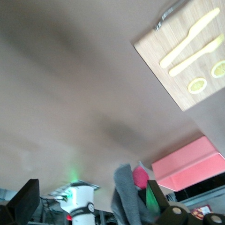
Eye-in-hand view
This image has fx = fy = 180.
(1) Say how far point (x=149, y=203) is from point (x=87, y=87). Give it in cm. Leave out the unit.
Solution: 42.6
(2) Work out whether point (x=87, y=87) or point (x=82, y=190) is the more distant one.
Solution: point (x=82, y=190)
(3) Distance of point (x=75, y=10) from the lens in cm? Leave out the unit.
Solution: 38.0
